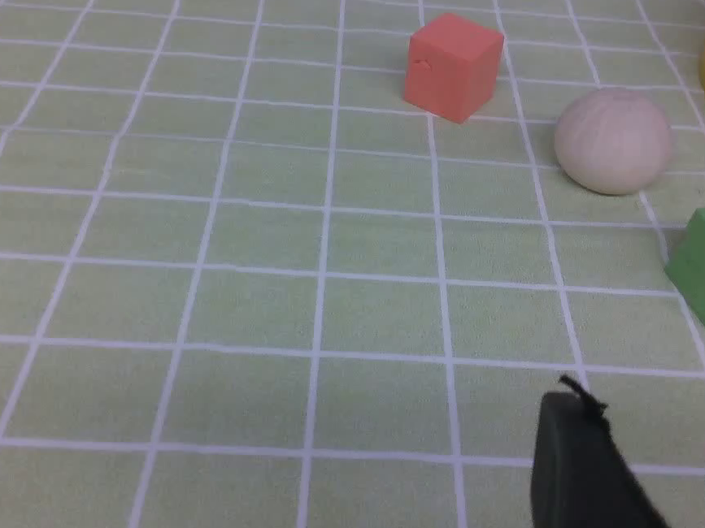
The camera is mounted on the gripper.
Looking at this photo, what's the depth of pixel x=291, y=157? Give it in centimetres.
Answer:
33.9 cm
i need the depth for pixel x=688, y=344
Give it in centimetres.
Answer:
27.7 cm
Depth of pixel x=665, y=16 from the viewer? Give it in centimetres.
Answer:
48.0 cm
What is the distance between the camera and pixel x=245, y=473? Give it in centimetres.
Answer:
22.3 cm
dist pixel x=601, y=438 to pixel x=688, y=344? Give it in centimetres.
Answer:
20.5 cm
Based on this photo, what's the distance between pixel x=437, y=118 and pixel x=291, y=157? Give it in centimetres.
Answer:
8.3 cm
